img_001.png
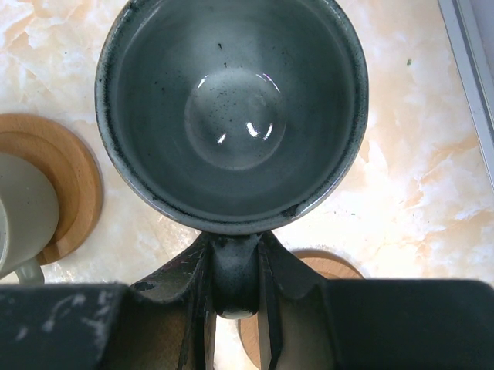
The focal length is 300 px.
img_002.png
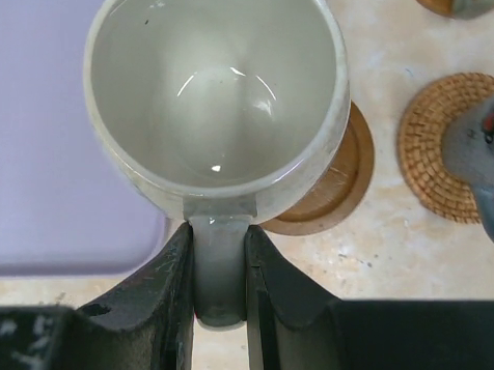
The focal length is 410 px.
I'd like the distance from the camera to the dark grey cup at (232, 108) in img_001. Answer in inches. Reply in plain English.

Relative to the camera, the dark grey cup at (232, 108) in img_001 sits at a depth of 5 inches.

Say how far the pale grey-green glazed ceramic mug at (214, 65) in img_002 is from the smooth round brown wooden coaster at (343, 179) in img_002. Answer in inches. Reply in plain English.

The segment joining the pale grey-green glazed ceramic mug at (214, 65) in img_002 and the smooth round brown wooden coaster at (343, 179) in img_002 has a length of 6 inches.

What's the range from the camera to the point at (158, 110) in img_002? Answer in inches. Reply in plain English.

The point at (158, 110) in img_002 lies at roughly 6 inches from the camera.

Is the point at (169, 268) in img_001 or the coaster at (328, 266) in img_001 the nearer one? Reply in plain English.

In the comparison between the point at (169, 268) in img_001 and the coaster at (328, 266) in img_001, the closer to the camera is the point at (169, 268) in img_001.

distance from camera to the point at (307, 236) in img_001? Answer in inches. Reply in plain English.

The point at (307, 236) in img_001 has a depth from the camera of 8 inches.

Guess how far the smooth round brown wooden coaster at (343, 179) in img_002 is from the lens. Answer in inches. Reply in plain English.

From where the picture was taken, the smooth round brown wooden coaster at (343, 179) in img_002 is about 11 inches away.

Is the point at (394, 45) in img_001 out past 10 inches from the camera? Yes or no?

No

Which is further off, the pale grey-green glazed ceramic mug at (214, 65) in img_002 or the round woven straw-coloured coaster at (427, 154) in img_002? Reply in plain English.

Of the pale grey-green glazed ceramic mug at (214, 65) in img_002 and the round woven straw-coloured coaster at (427, 154) in img_002, the camera is farther from the round woven straw-coloured coaster.

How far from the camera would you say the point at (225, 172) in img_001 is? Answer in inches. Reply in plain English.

The camera sees the point at (225, 172) in img_001 at a depth of 5 inches.

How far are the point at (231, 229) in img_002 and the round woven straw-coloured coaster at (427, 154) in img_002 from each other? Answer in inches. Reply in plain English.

Between the point at (231, 229) in img_002 and the round woven straw-coloured coaster at (427, 154) in img_002, the distance is 8 inches.

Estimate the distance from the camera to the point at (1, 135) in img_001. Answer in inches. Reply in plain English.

The distance between the lens and the point at (1, 135) in img_001 is 7 inches.

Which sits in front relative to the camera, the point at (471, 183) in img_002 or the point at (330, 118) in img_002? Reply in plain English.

Out of the point at (471, 183) in img_002 and the point at (330, 118) in img_002, closest to the camera is the point at (330, 118) in img_002.

